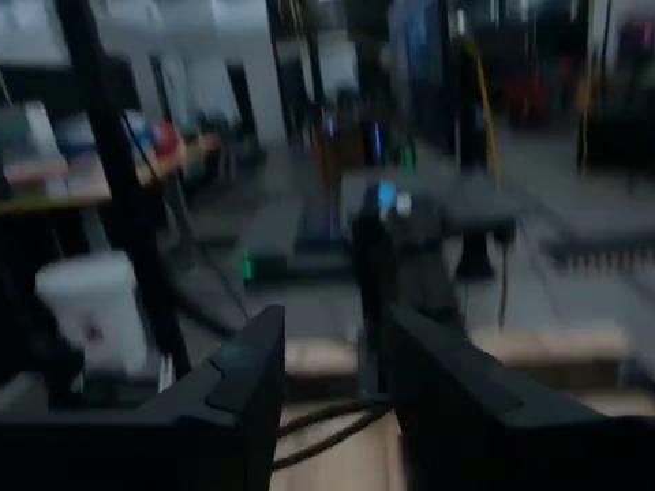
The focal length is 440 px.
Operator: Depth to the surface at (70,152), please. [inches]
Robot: The depth is 97.0in.
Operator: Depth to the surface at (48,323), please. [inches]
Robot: The depth is 95.9in.
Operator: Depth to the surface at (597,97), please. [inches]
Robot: The depth is 183.7in.
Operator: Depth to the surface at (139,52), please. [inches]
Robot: The depth is 188.3in.
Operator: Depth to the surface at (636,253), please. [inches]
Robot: The depth is 119.0in.
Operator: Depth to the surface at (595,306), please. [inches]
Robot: The depth is 98.1in.
